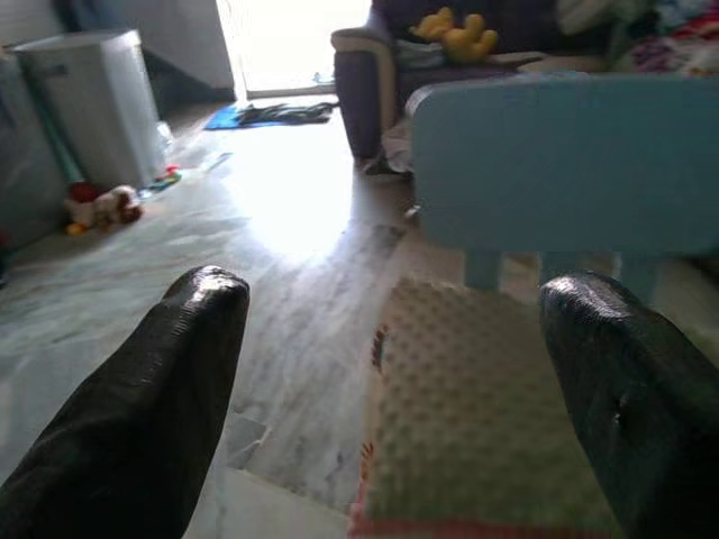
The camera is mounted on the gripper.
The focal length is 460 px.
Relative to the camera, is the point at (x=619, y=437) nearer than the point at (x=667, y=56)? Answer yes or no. yes
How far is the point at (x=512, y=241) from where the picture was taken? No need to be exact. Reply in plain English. As far as I can tell, the point at (x=512, y=241) is 21 inches from the camera.
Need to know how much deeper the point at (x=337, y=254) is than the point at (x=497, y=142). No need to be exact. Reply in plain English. The camera's distance to the point at (x=337, y=254) is greater than its distance to the point at (x=497, y=142) by 35 inches.
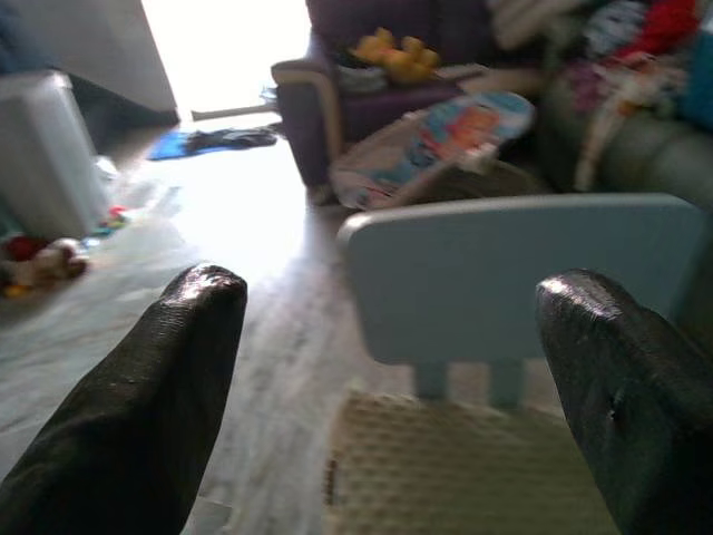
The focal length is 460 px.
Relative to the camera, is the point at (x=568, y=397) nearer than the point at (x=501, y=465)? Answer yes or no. yes
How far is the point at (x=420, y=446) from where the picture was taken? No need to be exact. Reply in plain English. As far as I can tell, the point at (x=420, y=446) is 20 inches from the camera.
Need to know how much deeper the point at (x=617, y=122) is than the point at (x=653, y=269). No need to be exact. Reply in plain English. The camera's distance to the point at (x=617, y=122) is greater than its distance to the point at (x=653, y=269) by 27 inches.
